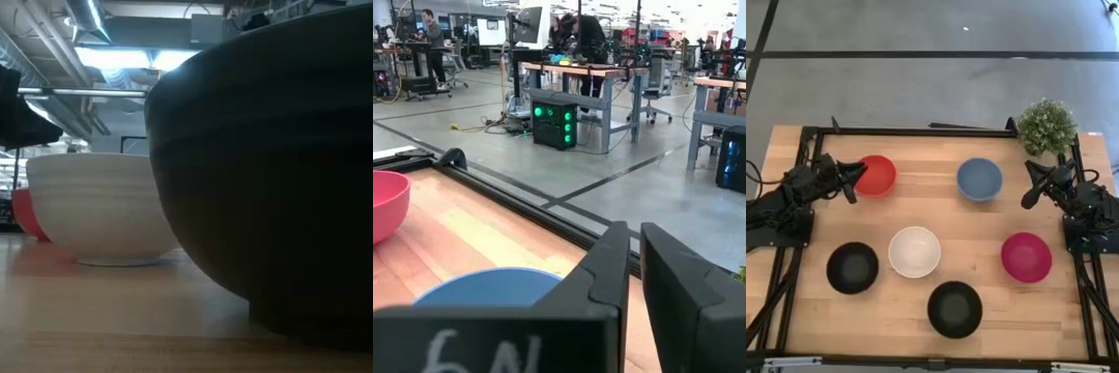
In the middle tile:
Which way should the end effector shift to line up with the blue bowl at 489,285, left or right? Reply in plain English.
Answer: The blue bowl at 489,285 is positioned to the gripper's left.
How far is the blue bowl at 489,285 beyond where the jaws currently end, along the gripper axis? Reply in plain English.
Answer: Looking down the gripper's axis, the fingertips are behind the blue bowl at 489,285 by 15.3 cm.
